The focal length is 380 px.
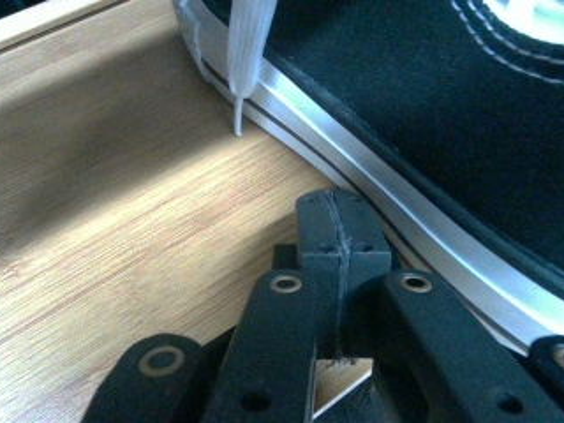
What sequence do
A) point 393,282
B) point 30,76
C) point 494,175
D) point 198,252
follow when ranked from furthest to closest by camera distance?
point 30,76
point 198,252
point 494,175
point 393,282

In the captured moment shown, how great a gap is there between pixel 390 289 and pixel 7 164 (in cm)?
14.3

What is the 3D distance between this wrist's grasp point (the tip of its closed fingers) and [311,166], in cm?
3.0

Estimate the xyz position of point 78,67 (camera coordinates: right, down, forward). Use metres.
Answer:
(-0.089, -0.063, 0.167)

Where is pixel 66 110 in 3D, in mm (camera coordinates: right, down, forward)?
(-87, -41, 154)

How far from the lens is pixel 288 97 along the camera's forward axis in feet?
0.410

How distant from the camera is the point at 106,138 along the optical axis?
0.145 metres

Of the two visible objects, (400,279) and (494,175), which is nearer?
(400,279)

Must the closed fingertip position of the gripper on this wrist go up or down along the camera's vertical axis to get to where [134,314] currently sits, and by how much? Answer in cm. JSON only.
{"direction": "down", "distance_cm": 2.2}

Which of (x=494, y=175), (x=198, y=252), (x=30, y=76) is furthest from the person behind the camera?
(x=30, y=76)

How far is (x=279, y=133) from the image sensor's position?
13.6cm

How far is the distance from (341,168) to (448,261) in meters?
0.043

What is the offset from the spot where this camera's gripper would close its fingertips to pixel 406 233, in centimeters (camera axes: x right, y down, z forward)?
(2.0, -0.1, -1.0)

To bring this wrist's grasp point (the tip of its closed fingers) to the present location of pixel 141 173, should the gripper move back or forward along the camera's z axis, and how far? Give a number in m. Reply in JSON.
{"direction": "forward", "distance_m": 0.022}

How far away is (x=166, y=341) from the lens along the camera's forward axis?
0.061m

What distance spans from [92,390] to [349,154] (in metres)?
0.095

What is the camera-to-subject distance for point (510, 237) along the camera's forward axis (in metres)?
0.098

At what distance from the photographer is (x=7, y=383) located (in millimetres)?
100

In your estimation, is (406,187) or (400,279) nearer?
(400,279)

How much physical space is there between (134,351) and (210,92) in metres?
0.118

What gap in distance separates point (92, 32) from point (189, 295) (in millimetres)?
142

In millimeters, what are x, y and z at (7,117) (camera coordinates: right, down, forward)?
(-110, -38, 155)

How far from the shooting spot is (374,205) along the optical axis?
0.352ft

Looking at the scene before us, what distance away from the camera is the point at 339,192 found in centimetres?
10.9

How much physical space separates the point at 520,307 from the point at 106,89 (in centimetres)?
16.7

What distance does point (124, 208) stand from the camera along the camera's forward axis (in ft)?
0.418

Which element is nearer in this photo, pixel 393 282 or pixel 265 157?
pixel 393 282
